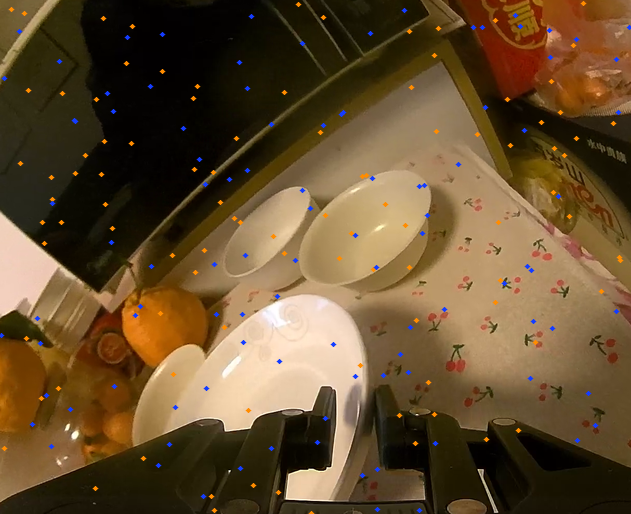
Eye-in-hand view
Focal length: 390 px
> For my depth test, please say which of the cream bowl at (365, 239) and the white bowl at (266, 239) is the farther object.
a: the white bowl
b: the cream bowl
a
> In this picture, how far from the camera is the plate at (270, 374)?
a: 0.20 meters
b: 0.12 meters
a
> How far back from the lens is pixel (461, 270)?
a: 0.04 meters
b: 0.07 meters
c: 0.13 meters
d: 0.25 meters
d
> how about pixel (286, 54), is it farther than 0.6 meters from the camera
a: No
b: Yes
a
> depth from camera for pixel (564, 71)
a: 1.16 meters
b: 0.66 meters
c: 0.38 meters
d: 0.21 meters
c
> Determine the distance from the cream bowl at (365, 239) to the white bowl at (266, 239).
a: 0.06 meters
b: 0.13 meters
b
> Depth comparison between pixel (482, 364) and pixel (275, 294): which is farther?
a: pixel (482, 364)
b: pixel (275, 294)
b
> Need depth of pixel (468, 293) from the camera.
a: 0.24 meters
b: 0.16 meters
a
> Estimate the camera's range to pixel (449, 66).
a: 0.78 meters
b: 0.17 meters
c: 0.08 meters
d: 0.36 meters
d
